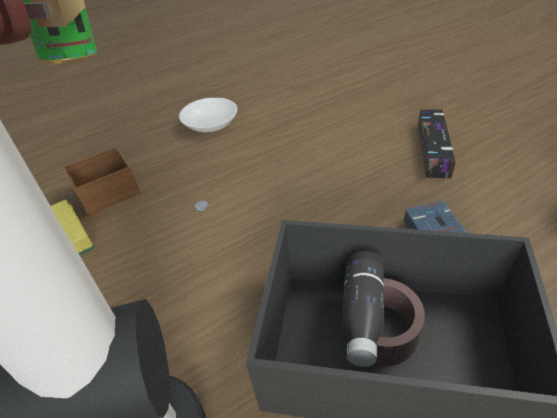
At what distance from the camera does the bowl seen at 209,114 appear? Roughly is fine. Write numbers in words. ninety-eight centimetres
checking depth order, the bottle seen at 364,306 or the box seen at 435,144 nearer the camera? the bottle
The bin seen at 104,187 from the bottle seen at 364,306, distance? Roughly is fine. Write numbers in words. fifty-two centimetres
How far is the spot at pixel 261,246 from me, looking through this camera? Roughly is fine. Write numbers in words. sixty-eight centimetres
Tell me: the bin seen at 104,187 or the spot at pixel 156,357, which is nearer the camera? the spot at pixel 156,357
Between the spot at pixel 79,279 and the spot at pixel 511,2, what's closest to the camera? the spot at pixel 79,279
